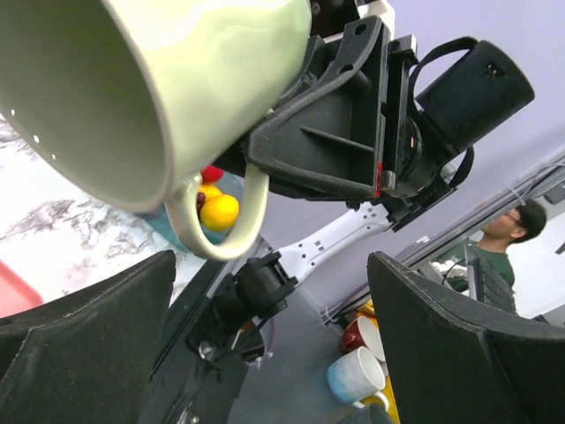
Input: the depth at the point at <102, 379> (inches)? Round it.
Output: The point at <102, 379> sits about 4in away.
Input: Answer this for the image: the point at <545, 299> closer to the camera than the point at <440, 120>? Answer yes or no.
Output: No
Input: quick check: the point at <274, 113> or the point at <406, 209> closer to cam?
Output: It looks like the point at <274, 113> is nearer.
Input: What's the z-distance of the point at <493, 132> from the camera (inches)? Round it.
Output: 27in.
Input: Report the point-to-point distance between the point at <274, 113> and the point at <493, 132>. I need it in inches. Round it.
Output: Around 28in, point to point.
Input: From the camera's point of view, is the point at <357, 248> more than 25in away? Answer yes or no.
Output: Yes
